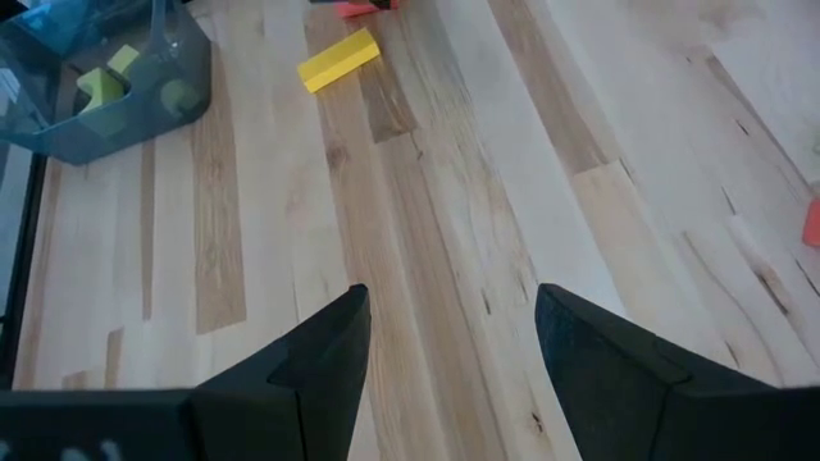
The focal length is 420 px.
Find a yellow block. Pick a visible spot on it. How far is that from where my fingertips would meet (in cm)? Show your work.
Where the fingertips would meet: pixel (453, 304), depth: about 10.9 cm
Yellow block: pixel (323, 69), depth: about 37.7 cm
Ahead = object depth - fingertip depth = 37.7 - 10.9 = 26.8 cm
Right of the fingertips: about -9.3 cm
Down from the fingertips: about -16.8 cm
Distance = sqrt(ahead^2 + right^2 + down^2) = sqrt(26.8^2 + (-9.3)^2 + (-16.8)^2) = 33.0 cm
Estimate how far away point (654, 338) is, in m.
0.073
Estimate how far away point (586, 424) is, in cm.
8.1
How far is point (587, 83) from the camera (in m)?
0.319
